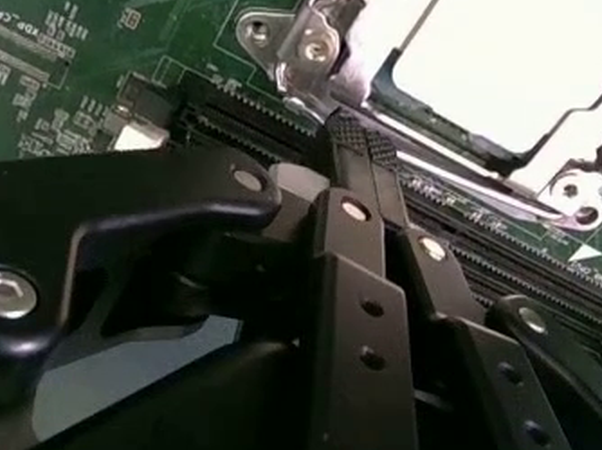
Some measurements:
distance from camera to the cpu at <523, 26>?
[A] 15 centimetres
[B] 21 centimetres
A

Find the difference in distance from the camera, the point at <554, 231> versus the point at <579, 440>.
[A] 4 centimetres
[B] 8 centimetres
B

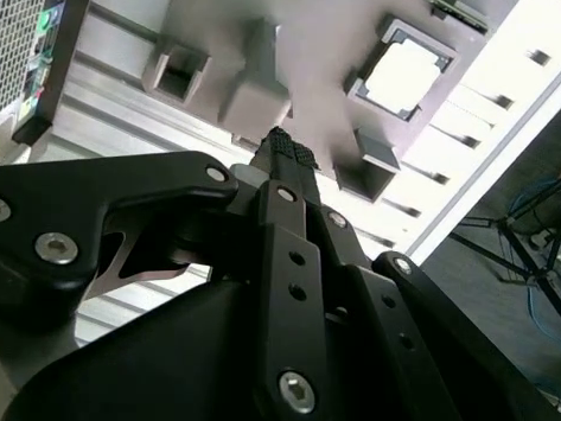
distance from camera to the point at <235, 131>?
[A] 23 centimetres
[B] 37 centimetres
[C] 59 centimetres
A

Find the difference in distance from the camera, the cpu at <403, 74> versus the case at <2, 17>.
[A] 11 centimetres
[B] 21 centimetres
A

